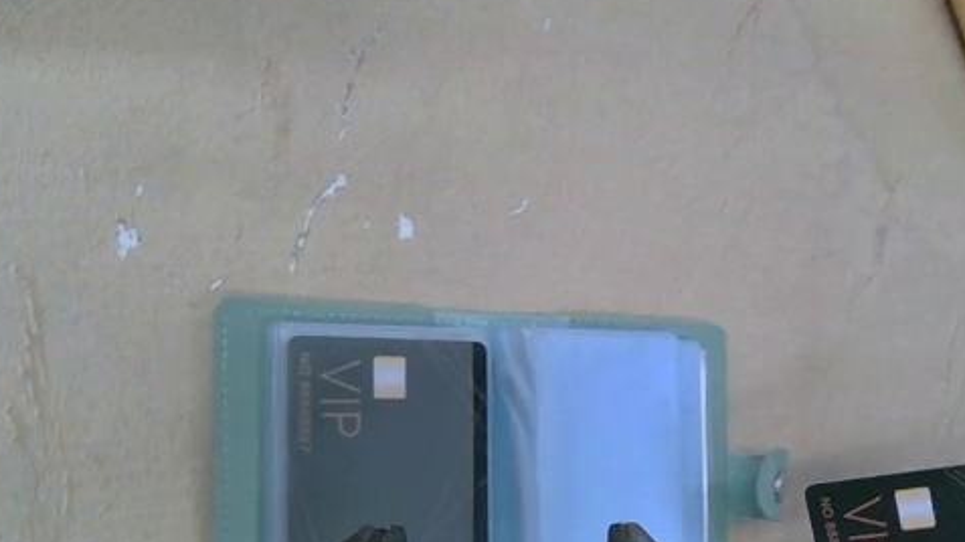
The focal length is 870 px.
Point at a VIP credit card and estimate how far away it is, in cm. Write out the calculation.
Location: (383, 395)
Opposite edges: (288, 500), (486, 500)
Span in the image = 486 − 288 = 198 px
True span ≈ 5.2 cm
Depth = focal length × true span / span in the image = 870 × 5.2 / 198 = 22.8 cm
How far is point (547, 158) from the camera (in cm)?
26.4
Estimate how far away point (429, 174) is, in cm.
24.6
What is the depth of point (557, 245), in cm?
26.4
